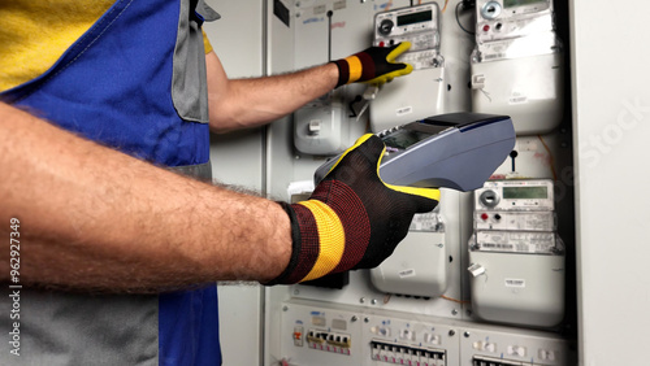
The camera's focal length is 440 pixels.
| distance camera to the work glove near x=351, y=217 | 42.9 cm. |
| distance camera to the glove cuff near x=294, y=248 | 39.2 cm. |
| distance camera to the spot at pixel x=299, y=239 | 39.3 cm. |
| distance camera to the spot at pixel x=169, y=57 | 49.2 cm. |
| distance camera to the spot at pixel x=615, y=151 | 56.3 cm. |
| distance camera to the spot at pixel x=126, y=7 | 43.8 cm. |
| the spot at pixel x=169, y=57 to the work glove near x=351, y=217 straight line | 27.0 cm. |
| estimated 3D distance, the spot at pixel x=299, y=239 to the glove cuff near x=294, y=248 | 0.9 cm. |
